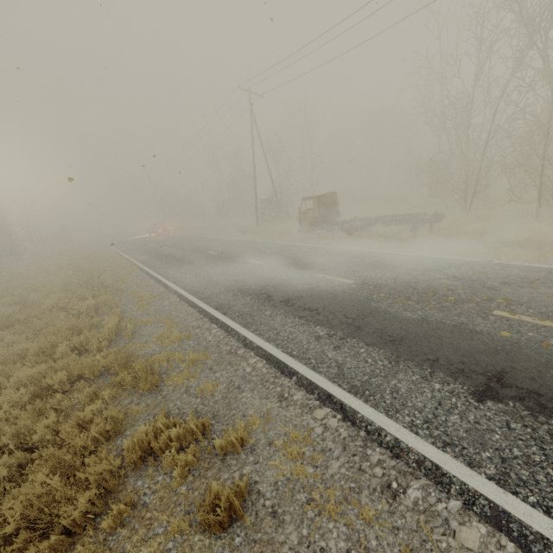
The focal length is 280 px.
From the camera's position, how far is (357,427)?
380 centimetres

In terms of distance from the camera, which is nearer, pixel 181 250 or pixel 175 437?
pixel 175 437

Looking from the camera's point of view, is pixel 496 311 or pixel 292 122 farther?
pixel 292 122

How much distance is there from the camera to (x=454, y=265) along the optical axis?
8.41 meters

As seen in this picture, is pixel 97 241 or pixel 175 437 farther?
pixel 97 241

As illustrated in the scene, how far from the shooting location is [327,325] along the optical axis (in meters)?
6.23

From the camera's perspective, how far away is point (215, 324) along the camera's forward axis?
7695 millimetres

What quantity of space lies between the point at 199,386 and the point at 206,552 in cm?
259

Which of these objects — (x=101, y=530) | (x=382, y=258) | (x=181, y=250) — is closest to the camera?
(x=101, y=530)

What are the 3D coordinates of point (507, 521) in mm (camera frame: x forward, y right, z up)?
(2525, 2111, -2237)

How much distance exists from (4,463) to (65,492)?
166cm

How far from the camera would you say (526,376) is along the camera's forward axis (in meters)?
3.88

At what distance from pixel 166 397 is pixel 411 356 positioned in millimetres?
4483

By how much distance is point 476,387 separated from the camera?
152 inches

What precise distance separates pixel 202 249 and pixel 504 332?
1689 cm

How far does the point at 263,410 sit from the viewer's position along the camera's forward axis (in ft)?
14.6

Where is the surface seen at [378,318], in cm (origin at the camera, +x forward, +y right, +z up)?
(606, 225, -92)

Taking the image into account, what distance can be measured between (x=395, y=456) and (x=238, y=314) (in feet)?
17.2

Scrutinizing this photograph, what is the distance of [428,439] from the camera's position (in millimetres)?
3338

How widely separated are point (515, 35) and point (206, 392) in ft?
60.8

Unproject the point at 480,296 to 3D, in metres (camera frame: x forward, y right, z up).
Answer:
(6.18, 4.57, -0.45)

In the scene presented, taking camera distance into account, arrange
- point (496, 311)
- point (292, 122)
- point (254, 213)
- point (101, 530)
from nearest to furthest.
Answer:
point (101, 530) → point (496, 311) → point (254, 213) → point (292, 122)

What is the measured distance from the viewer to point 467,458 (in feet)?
10.0
